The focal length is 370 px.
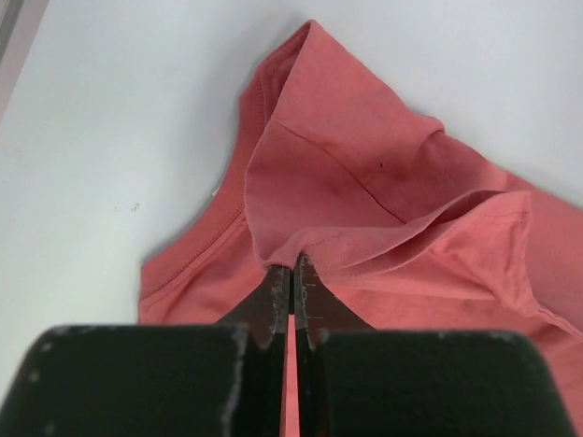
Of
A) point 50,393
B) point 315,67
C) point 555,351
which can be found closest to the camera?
point 50,393

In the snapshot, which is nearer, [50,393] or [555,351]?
[50,393]

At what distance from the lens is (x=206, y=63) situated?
268mm

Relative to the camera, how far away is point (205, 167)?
27.5cm

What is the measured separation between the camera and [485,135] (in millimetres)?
293

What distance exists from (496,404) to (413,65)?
0.299m

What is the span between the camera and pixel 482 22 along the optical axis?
11.22 inches

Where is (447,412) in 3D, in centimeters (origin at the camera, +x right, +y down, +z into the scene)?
(1.2, 1.5, 2.8)

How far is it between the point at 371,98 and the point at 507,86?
124 mm

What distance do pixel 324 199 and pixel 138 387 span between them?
241 mm

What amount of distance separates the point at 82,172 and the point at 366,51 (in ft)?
0.767

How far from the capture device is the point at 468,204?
9.23 inches

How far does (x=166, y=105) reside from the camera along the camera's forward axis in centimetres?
26.8

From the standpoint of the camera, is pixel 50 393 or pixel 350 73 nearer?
pixel 50 393

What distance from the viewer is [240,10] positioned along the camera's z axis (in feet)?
0.875

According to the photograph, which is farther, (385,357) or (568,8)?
(568,8)

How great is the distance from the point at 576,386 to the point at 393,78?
32.3cm

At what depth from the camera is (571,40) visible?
296 millimetres

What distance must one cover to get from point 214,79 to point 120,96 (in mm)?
69

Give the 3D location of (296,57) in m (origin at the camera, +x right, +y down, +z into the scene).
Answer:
(0.004, -0.116, 0.257)

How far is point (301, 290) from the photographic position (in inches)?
3.99

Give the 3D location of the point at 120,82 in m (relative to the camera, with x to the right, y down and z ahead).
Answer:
(-0.125, -0.100, 0.263)

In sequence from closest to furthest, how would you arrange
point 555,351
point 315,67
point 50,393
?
point 50,393 < point 315,67 < point 555,351
